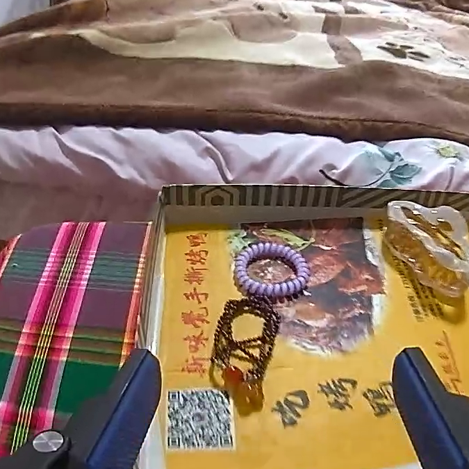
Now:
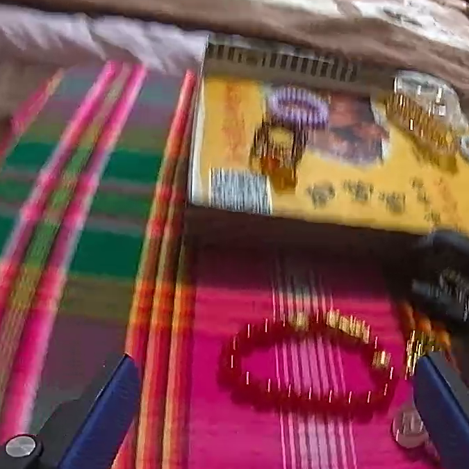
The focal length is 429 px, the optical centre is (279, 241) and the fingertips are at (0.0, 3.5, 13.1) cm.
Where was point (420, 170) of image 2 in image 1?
[418, 331]
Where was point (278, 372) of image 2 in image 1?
out of view
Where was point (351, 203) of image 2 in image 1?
[328, 414]
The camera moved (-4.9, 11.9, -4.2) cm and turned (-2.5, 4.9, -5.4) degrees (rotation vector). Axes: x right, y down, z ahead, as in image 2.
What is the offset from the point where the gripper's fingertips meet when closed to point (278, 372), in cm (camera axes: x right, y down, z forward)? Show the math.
Same point in image 1: out of view, so can't triangulate
Depth ≈ 19.2 cm
Right of the camera = (x - centre x) · depth / focal length = (278 - 279) · 19.2 / 429 = 0.0 cm
Down from the camera = (y - centre y) · depth / focal length = (372 - 241) · 19.2 / 429 = 5.9 cm
From the fingertips = (right, down, depth) - fingertips = (0.0, 5.9, 19.2) - (0.0, 3.5, 13.1) = (0.0, 2.4, 6.1) cm
Would the fingertips close on that exact spot? no
